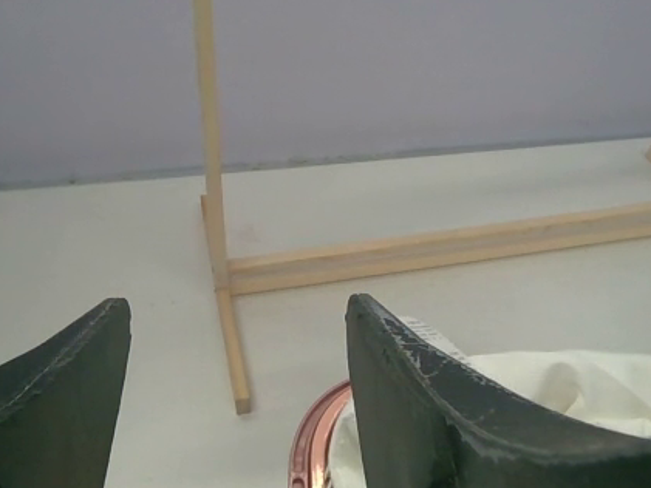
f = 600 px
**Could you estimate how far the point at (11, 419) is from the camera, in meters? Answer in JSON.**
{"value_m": 0.075}

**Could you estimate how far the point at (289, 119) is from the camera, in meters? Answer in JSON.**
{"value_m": 0.768}

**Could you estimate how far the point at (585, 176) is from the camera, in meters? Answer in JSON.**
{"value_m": 0.796}

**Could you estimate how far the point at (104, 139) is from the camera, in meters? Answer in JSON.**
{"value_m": 0.729}

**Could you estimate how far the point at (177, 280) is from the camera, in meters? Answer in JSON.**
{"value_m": 0.622}

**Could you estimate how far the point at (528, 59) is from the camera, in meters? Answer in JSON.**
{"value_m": 0.783}

